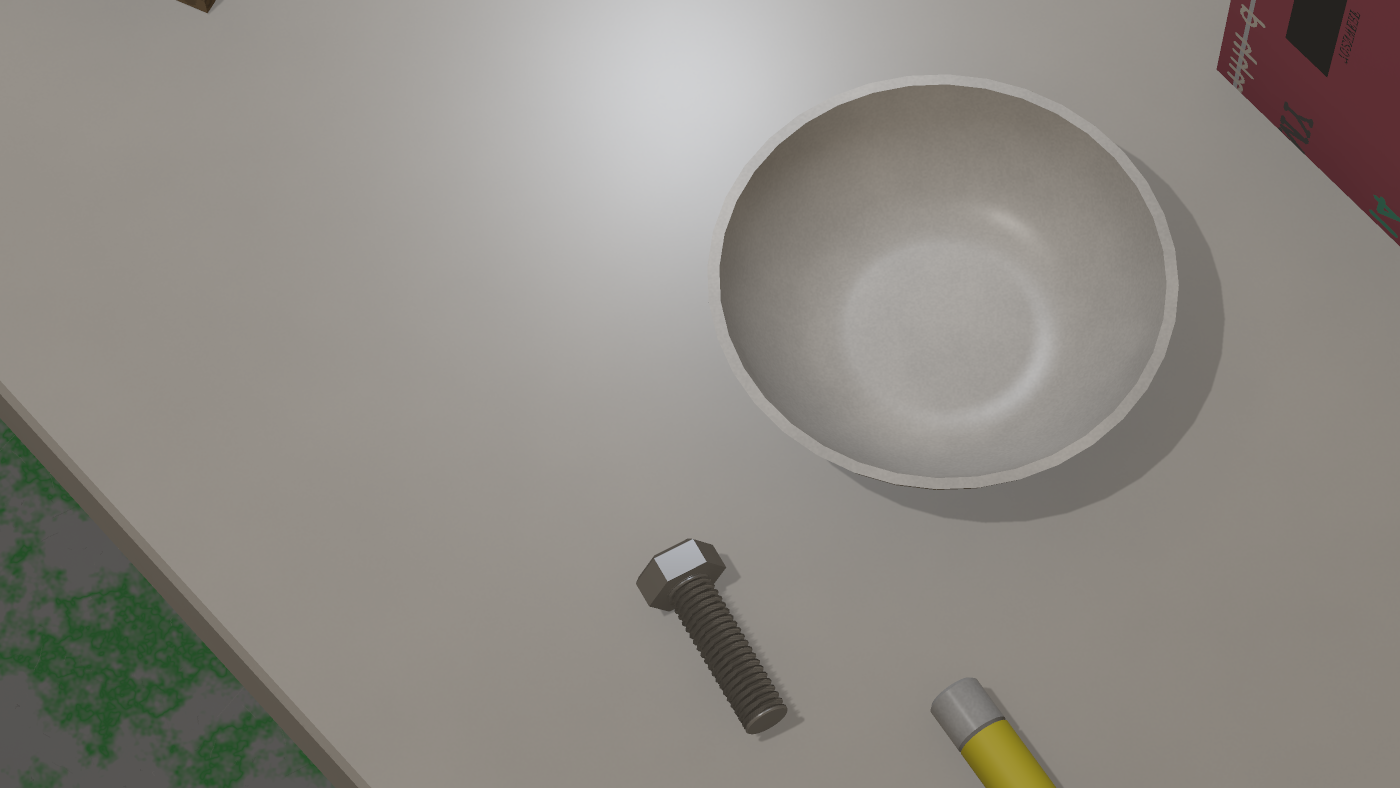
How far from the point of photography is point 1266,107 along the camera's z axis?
97.7cm

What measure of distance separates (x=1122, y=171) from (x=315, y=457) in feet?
0.710

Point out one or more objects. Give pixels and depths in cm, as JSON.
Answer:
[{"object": "bowl", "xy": [942, 281], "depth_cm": 95.7}]

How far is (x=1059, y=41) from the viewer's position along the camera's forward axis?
0.994m

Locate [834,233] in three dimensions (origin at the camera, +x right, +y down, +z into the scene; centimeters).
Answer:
(3.5, -4.1, 96.0)

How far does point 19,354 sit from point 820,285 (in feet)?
0.678

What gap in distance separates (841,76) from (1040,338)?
9.5 centimetres

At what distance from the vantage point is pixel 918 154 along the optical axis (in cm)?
96.2

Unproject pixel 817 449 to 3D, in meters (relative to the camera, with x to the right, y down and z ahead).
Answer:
(0.029, 0.014, 0.906)

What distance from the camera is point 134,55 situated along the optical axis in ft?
3.268

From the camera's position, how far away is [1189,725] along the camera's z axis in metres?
0.906

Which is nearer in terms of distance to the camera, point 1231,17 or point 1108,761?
point 1108,761

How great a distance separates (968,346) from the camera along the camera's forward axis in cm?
94.9

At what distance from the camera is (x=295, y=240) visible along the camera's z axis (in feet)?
3.183

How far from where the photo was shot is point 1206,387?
947 millimetres

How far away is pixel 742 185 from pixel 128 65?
0.578ft

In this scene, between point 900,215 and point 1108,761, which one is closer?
point 1108,761
